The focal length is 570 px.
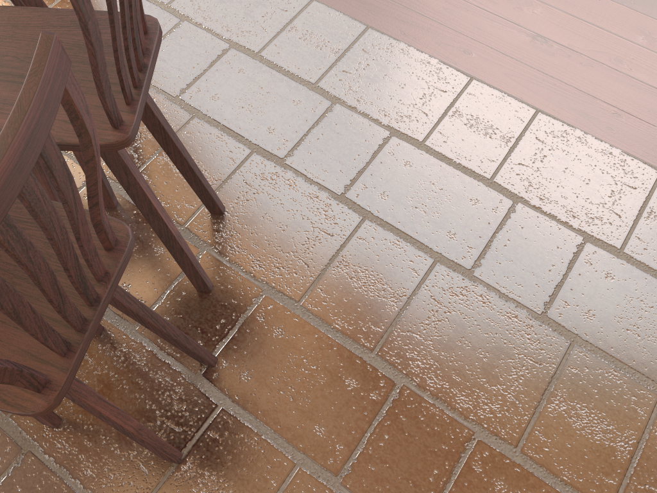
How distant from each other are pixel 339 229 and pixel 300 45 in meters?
0.91

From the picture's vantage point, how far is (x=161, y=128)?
5.20 ft

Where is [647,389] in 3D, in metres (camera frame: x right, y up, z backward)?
(1.01, -0.45, -1.80)

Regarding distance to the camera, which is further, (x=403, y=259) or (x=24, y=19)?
(x=403, y=259)

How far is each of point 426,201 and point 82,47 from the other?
4.15ft

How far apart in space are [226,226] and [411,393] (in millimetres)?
868

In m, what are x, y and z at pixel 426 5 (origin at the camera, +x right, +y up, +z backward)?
(0.44, 1.09, -2.57)

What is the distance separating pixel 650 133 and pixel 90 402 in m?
2.20

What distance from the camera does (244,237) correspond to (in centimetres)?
204

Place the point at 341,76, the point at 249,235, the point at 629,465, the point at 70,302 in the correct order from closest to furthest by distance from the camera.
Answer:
the point at 70,302, the point at 629,465, the point at 249,235, the point at 341,76

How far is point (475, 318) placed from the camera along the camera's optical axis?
6.26 ft

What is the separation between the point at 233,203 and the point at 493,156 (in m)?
1.01

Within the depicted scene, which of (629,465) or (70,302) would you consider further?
(629,465)

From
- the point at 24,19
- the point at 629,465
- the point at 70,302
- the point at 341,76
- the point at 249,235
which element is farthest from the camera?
the point at 341,76

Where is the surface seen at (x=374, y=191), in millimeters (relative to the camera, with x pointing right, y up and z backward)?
(172, 205, -2129)

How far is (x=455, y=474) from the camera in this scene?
1690 millimetres

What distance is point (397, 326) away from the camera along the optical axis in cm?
189

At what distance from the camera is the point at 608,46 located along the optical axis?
2464 mm

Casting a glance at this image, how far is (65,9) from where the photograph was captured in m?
1.35

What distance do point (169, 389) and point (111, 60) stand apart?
101cm

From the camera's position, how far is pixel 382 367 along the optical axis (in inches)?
72.1

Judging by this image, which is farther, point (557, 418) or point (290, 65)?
point (290, 65)

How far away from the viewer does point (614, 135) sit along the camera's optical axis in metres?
2.25
